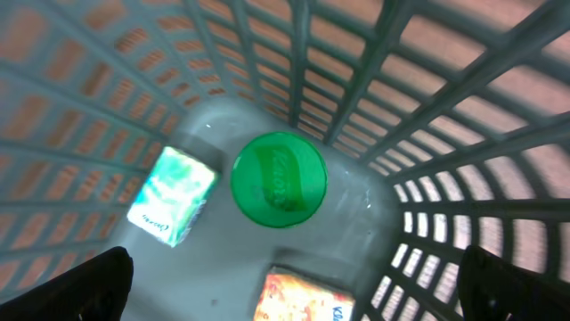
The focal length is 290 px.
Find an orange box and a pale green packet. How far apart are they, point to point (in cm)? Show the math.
Orange box: pixel (303, 306), depth ≈ 23.5 cm
Pale green packet: pixel (172, 196), depth ≈ 25.1 cm
Gap in the image plane ≈ 14.3 cm
Depth gap = 25.1 − 23.5 = 1.6 cm
Total distance = √(gap in the image plane² + depth gap²) = √(14.3² + 1.6²) = 14.4 cm
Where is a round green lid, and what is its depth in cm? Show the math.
Pixel: (278, 181)
Opposite edges: (230, 180), (327, 180)
Apparent span = 327 − 230 = 97 px
Actual span ≈ 6.1 cm
Depth = focal length × actual span / apparent span = 290 × 6.1 / 97 = 18.2 cm
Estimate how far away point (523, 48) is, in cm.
8.1
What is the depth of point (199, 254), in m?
0.27
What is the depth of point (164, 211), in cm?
25.1
